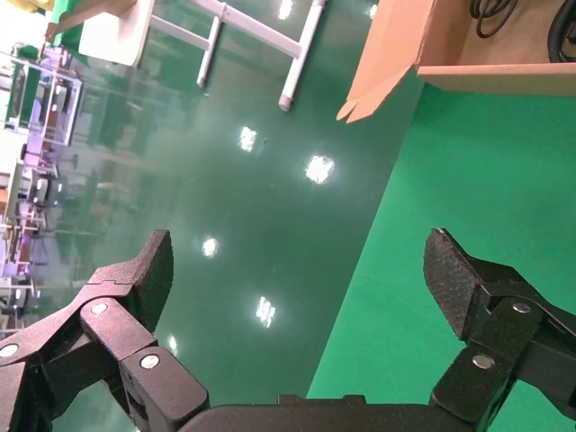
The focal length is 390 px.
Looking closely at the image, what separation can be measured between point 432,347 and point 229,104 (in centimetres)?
211.5

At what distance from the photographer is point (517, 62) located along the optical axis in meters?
0.314

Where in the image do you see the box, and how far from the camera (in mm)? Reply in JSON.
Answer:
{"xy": [522, 76], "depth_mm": 270}

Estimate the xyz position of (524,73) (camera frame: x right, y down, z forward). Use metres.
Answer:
(0.155, -0.094, 0.262)

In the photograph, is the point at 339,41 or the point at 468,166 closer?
the point at 468,166

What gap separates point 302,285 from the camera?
65.76 inches

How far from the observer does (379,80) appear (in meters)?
0.462

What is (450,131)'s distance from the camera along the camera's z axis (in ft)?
1.142

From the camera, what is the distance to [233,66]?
2.254 m

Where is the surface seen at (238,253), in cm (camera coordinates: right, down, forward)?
(-25.6, 19.5, 202.8)

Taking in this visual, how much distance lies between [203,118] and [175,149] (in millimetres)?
379

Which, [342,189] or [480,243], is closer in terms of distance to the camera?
[480,243]

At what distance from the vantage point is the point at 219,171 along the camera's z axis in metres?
2.260

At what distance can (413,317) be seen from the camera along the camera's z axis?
35.3cm

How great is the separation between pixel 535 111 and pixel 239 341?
72.36 inches

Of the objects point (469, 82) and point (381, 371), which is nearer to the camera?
point (469, 82)

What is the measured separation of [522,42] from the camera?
0.314 metres

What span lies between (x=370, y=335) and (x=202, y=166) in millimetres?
2149
